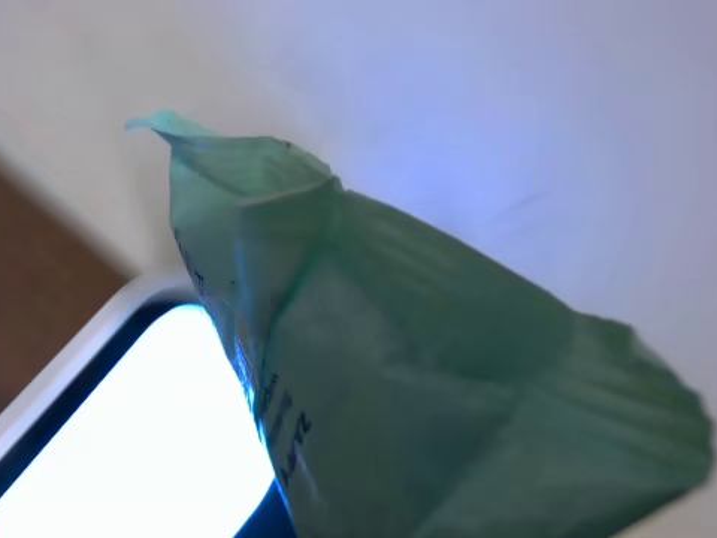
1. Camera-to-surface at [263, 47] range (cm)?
14.6
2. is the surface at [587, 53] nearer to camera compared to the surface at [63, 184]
Yes.
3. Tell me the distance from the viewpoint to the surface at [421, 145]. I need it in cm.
14.7
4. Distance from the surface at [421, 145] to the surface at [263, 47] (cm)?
5.6
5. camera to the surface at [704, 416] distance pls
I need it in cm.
16.7
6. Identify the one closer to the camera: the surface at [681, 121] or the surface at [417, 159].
surface at [681, 121]
